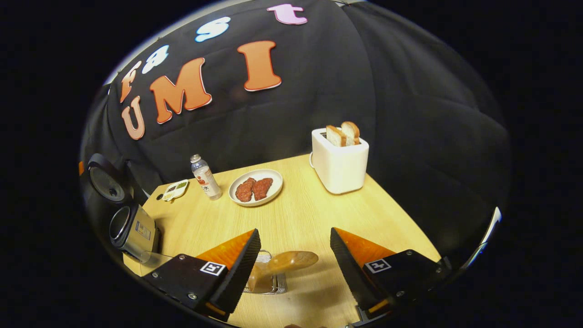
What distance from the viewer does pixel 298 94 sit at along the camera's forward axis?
0.574m

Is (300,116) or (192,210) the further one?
(300,116)

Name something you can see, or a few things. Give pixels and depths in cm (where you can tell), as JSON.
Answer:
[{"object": "white toaster", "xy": [339, 164], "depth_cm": 35.5}, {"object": "small bottle", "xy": [206, 177], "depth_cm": 44.3}, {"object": "wooden spoon", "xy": [284, 262]}, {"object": "wooden table", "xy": [309, 214], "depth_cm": 37.1}, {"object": "wire chopstick holder", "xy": [268, 282]}, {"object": "little sauce dish", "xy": [175, 190], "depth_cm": 57.5}]

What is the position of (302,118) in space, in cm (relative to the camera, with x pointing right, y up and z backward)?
(4.5, 25.9, -64.1)

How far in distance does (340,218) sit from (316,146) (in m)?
0.265

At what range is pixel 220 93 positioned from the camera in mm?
511

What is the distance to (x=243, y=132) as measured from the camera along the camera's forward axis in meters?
0.640

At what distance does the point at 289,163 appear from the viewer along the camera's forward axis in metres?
0.654

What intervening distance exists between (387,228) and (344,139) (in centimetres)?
27.9

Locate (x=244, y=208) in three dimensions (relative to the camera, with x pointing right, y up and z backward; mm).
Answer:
(-155, -150, -433)

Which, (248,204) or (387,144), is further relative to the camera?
(387,144)

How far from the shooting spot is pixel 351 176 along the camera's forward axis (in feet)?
1.239

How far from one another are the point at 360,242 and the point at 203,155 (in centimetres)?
79.4

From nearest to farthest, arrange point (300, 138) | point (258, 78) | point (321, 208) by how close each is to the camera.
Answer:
point (321, 208) < point (258, 78) < point (300, 138)

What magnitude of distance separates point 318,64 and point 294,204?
0.666 meters

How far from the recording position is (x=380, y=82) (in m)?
0.495

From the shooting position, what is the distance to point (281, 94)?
564 mm

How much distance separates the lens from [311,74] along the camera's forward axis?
521 millimetres
